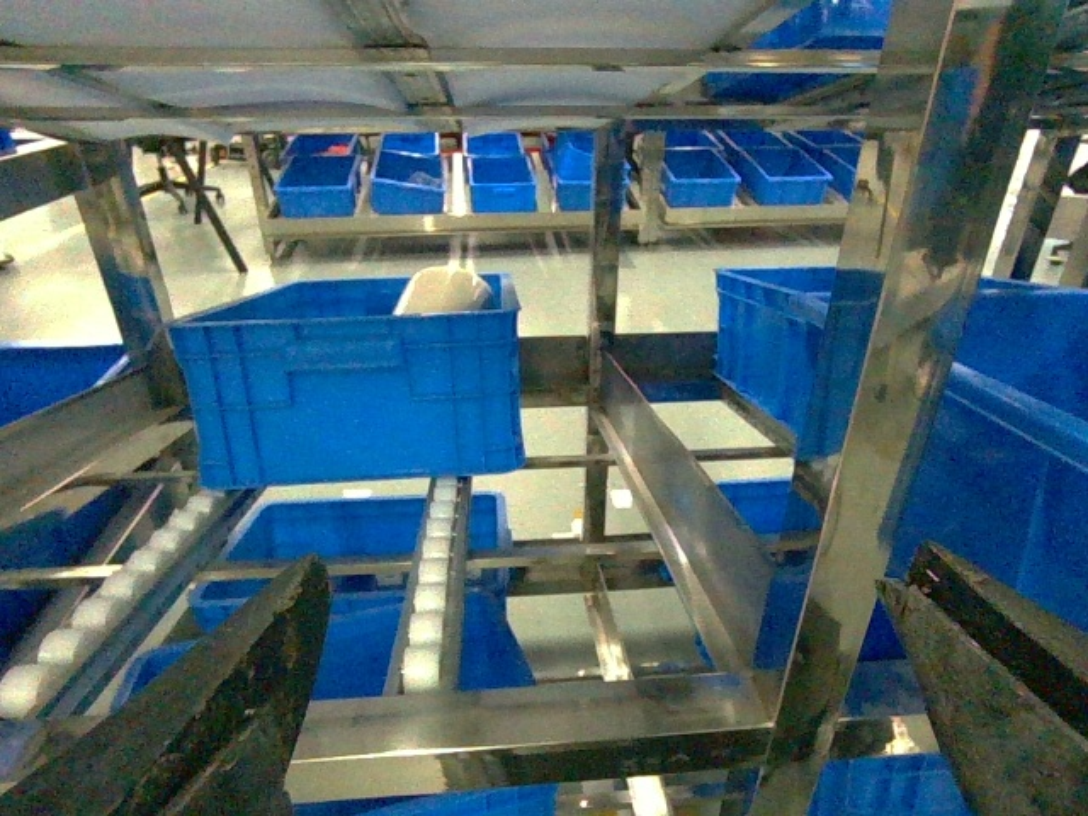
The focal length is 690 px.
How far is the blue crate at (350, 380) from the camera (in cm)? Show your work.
True span ≈ 30.2 cm
Edge pixels: (187, 390), (518, 370)
Span in pixels = √((518 − 187)² + (390 − 370)²) = 332 px
Distance = focal length × true span / span in pixels = 690 × 30.2 / 332 = 62.8 cm
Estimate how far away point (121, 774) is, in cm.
6.2
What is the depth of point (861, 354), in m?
0.273
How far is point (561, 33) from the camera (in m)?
0.400
